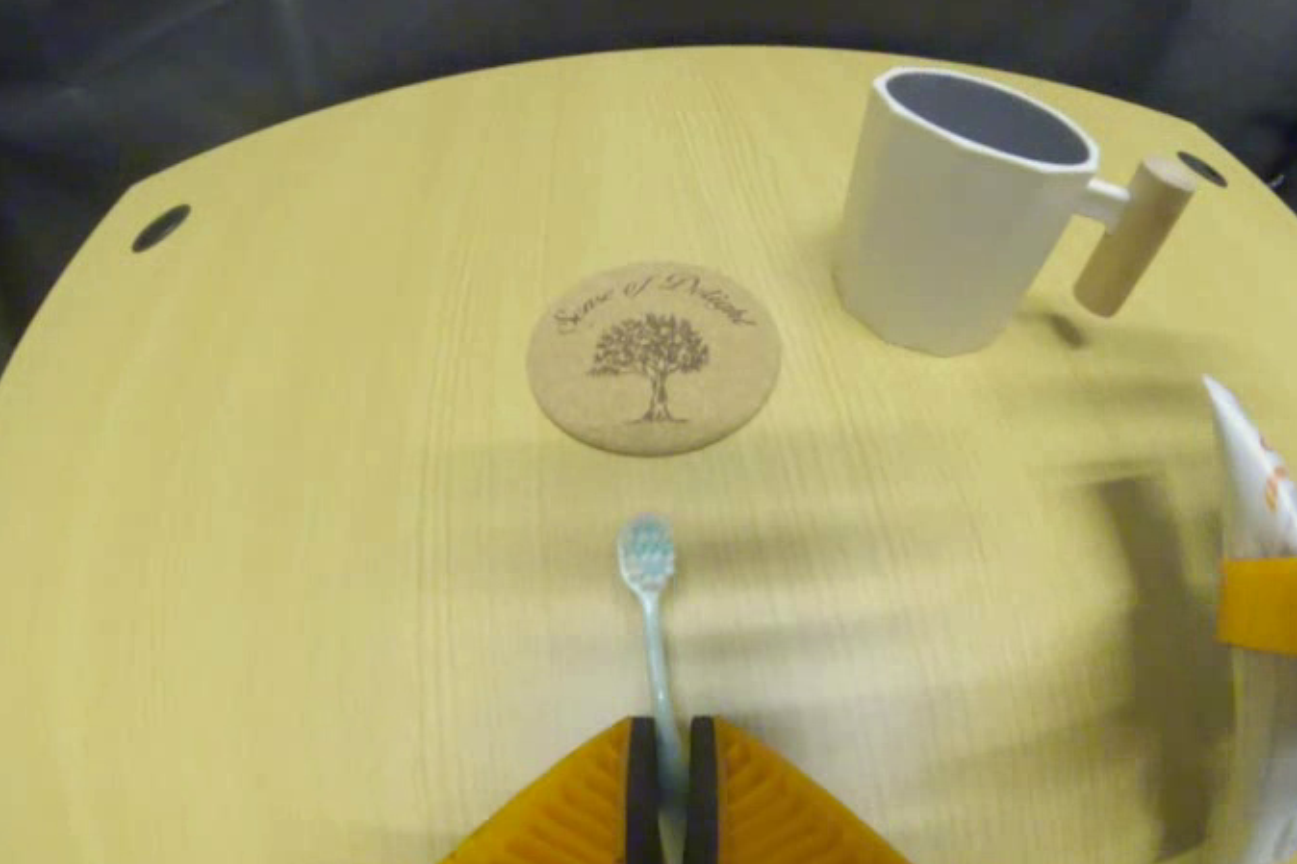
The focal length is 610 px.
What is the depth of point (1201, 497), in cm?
19.4
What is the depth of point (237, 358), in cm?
23.7
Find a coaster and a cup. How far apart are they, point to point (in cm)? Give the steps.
Coaster: at (651, 343), depth ≈ 22.2 cm
Cup: at (976, 164), depth ≈ 13.8 cm
Difference in the image plane ≈ 10.4 cm
Depth difference = 22.2 - 13.8 = 8.4 cm
Straight-line distance = √(difference in the image plane² + depth difference²) = √(10.4² + 8.4²) = 13.4 cm
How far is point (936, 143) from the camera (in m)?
0.140
